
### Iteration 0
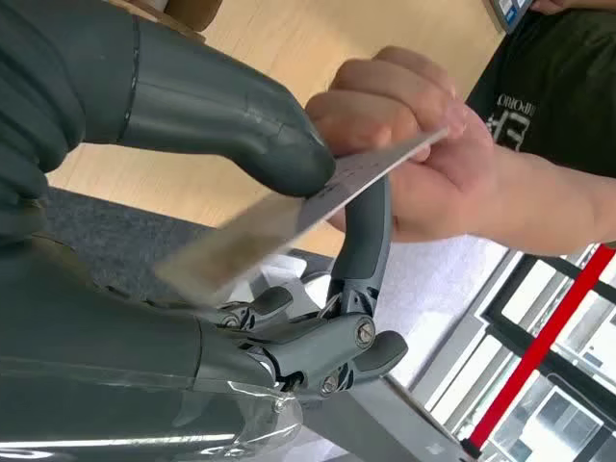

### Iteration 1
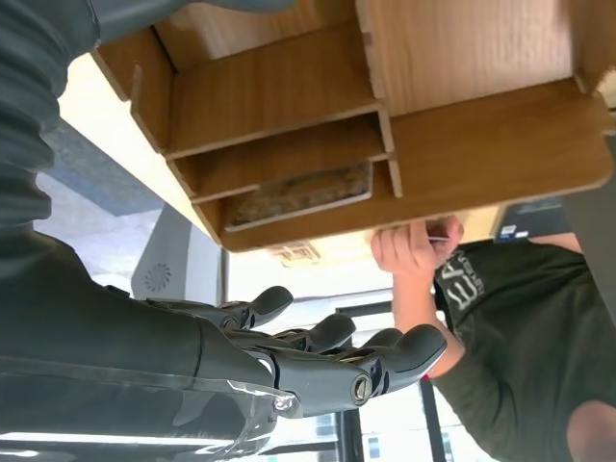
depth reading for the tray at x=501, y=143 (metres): 0.20
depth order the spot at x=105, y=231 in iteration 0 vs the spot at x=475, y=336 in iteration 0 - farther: spot at x=475, y=336 in iteration 0
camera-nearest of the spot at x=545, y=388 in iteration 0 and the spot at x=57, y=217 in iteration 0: spot at x=57, y=217 in iteration 0
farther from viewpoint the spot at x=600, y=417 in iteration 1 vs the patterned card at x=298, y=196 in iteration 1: spot at x=600, y=417 in iteration 1
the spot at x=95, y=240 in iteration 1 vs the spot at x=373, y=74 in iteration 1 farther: spot at x=95, y=240 in iteration 1
